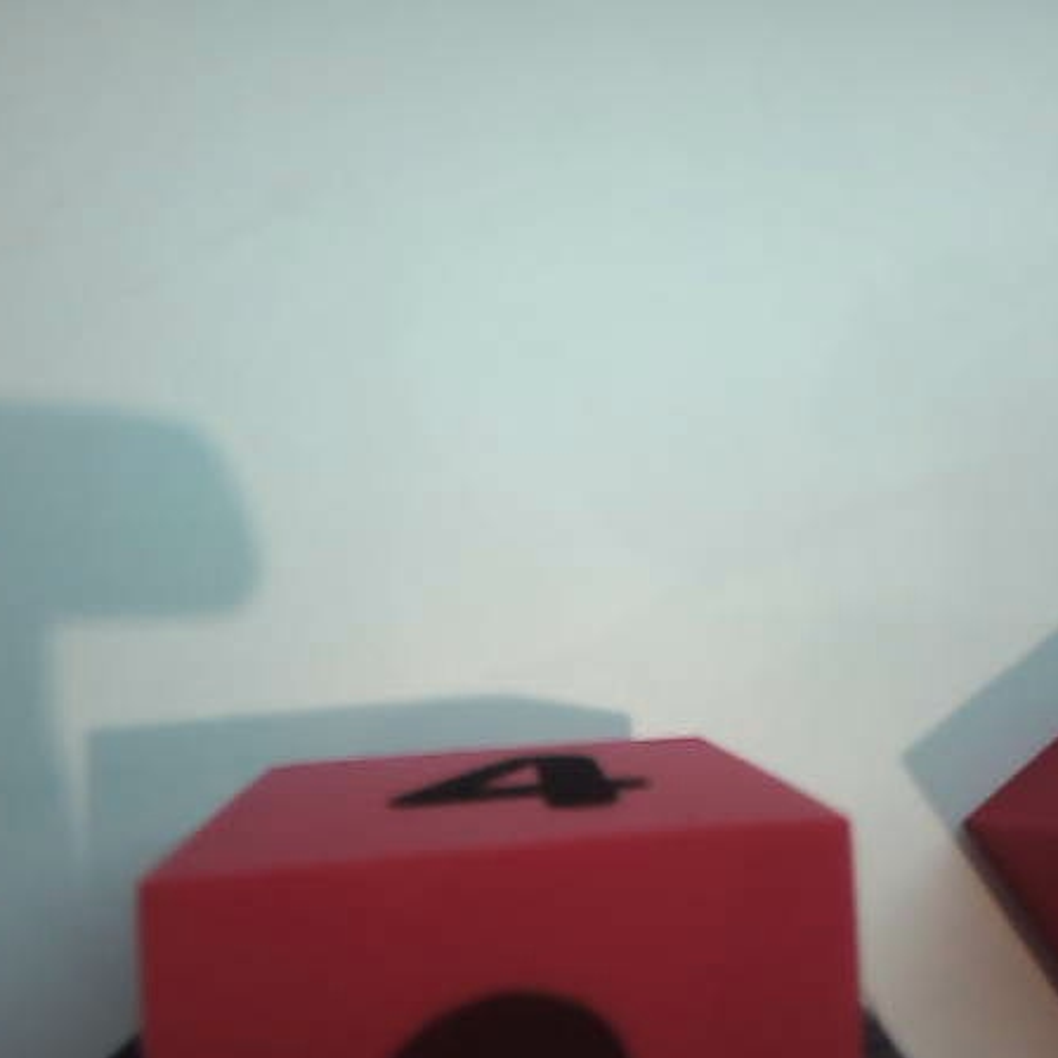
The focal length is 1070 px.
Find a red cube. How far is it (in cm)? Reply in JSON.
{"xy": [589, 938], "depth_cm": 7.6}
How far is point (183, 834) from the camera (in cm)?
12.8
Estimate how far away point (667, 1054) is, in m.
0.076
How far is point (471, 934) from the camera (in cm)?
7.4
